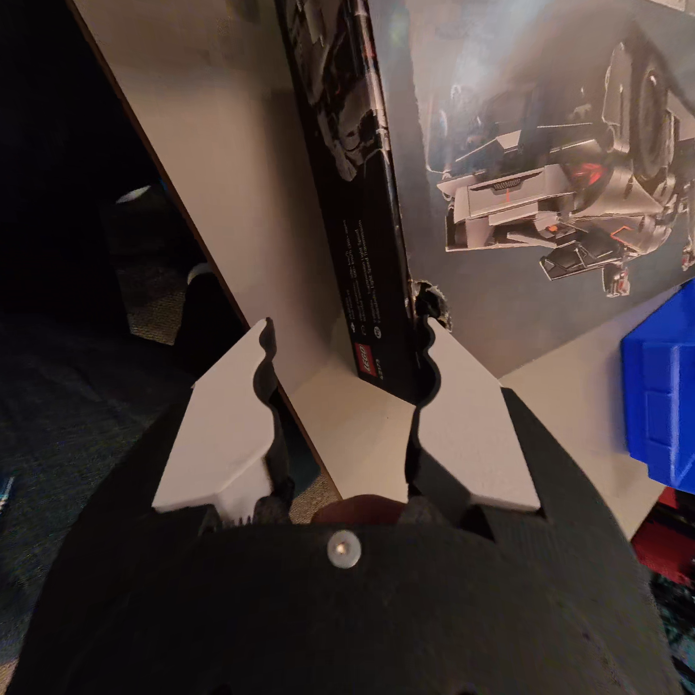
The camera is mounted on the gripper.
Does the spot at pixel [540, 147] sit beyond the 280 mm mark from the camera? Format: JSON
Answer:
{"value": false}
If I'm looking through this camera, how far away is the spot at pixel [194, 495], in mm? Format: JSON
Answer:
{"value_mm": 61}
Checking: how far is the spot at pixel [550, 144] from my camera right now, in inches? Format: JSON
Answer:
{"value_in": 6.1}
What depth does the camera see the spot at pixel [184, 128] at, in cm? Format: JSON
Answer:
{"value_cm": 13.9}
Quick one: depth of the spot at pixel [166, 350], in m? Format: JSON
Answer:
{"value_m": 0.267}
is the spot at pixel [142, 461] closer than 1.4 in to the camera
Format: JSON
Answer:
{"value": false}
